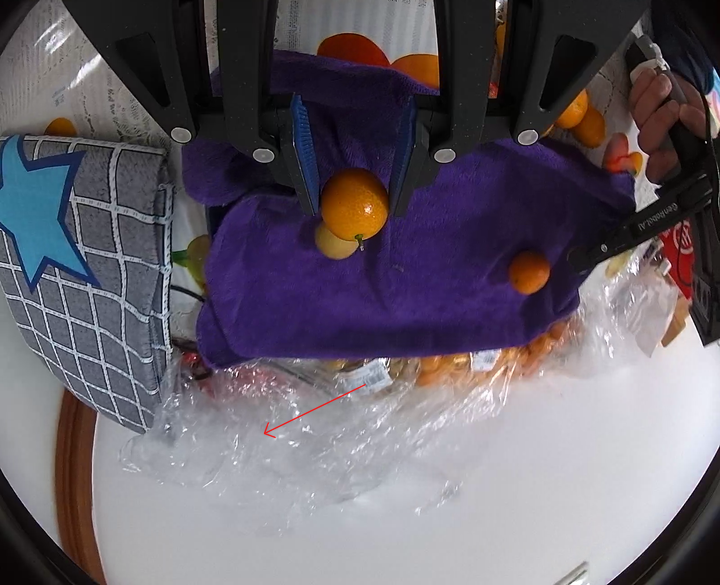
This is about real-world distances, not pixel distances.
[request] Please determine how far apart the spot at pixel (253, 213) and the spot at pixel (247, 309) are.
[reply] 8.4 cm
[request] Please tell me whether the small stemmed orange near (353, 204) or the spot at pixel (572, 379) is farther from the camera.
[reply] the spot at pixel (572, 379)
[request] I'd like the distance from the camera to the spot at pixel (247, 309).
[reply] 20.0 cm
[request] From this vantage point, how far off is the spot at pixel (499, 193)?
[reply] 17.2 cm
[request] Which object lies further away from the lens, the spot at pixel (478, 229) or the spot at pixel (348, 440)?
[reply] the spot at pixel (348, 440)
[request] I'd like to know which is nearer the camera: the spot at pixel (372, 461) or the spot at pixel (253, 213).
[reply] the spot at pixel (253, 213)
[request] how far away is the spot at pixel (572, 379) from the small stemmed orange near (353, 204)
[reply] 60.2 cm
